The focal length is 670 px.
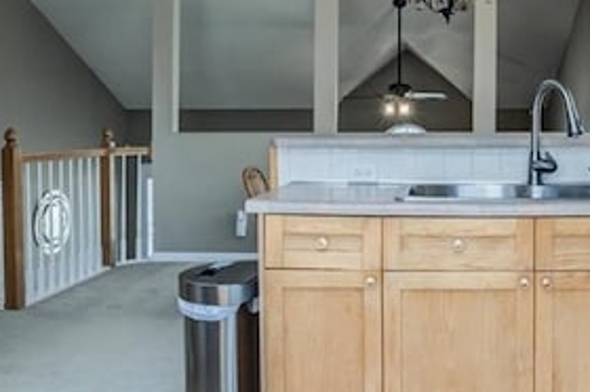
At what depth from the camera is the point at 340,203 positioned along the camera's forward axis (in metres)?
2.03

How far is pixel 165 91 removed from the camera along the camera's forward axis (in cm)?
522

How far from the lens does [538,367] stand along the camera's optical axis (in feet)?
6.48

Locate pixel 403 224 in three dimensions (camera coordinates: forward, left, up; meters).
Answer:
(2.00, -0.33, -0.08)

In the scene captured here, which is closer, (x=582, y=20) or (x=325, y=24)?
(x=325, y=24)

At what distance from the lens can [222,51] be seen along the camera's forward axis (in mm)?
7183

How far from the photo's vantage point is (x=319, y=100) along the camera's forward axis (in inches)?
194

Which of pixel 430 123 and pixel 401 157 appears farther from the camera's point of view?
pixel 430 123

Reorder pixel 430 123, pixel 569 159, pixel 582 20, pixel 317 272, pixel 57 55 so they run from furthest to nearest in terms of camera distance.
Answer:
pixel 430 123
pixel 57 55
pixel 582 20
pixel 569 159
pixel 317 272

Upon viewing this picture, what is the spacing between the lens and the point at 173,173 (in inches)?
209

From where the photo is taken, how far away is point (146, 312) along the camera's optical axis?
433cm

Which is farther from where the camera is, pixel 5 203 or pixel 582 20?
pixel 582 20

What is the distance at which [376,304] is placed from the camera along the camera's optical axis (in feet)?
6.70

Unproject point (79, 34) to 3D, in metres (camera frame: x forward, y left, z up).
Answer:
(7.32, 2.15, 1.68)

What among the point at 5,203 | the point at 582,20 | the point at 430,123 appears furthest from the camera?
the point at 430,123

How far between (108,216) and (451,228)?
4.39m

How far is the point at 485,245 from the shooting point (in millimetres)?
1957

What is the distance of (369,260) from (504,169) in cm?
82

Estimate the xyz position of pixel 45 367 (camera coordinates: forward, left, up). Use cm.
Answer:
(349, 111, -77)

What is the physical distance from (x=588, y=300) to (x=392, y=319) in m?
0.59

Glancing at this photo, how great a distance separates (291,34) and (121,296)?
326cm

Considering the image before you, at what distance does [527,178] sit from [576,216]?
611 millimetres

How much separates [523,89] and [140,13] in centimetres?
468
